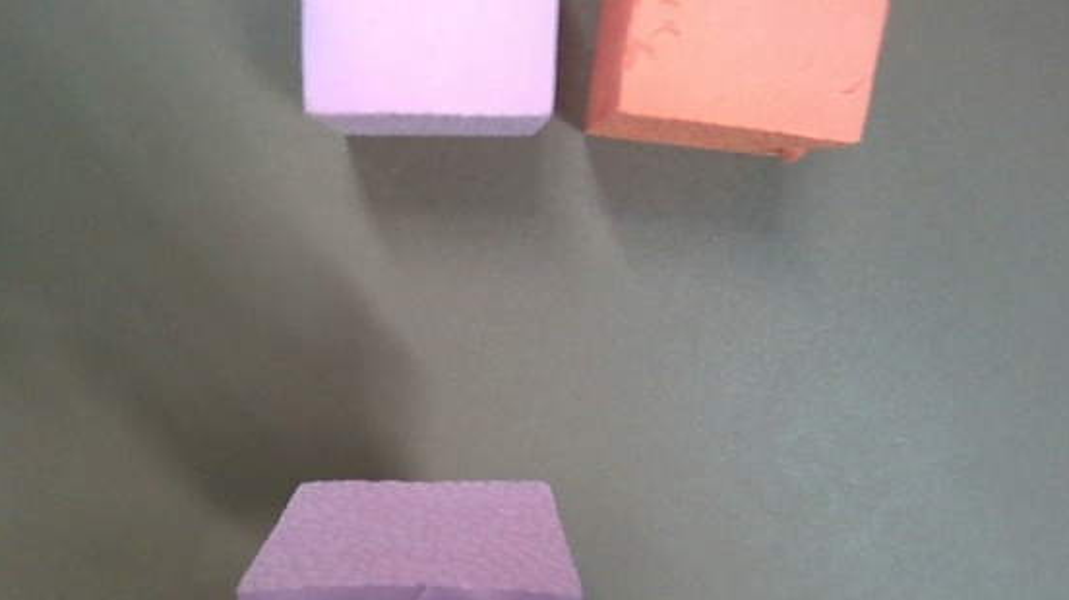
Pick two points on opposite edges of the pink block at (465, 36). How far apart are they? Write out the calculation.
Actual size ≈ 6.0 cm
Edge pixels: (301, 36), (556, 36)
Size in pixels = 556 - 301 = 255 px
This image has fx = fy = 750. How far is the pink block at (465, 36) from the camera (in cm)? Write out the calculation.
Depth = focal length · actual size / size in pixels = 750 · 6.0 / 255 = 17.6 cm
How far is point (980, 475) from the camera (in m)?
0.263
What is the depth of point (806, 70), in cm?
17.6
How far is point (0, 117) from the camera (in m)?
0.234
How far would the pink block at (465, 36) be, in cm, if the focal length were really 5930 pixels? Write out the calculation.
Depth = focal length · actual size / size in pixels = 5930 · 6.0 / 255 = 139.5 cm
